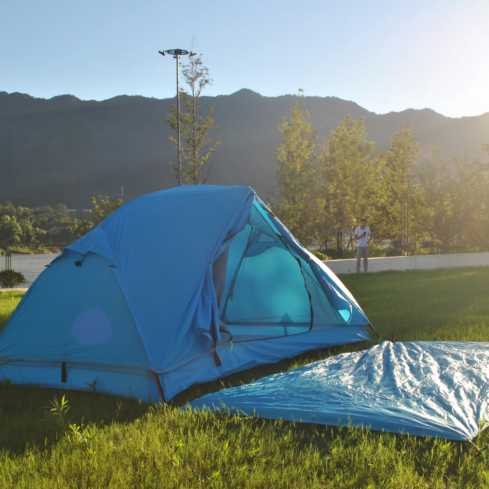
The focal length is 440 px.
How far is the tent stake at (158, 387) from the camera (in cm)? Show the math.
Endpoints: (153, 371), (165, 403)
True span ≈ 28.2 cm
Span in pixels = sqrt((165 - 153)^2 + (403 - 371)^2) = 34 px
Depth = focal length * true span / span in pixels = 440 * 28.2 / 34 = 364.9 cm
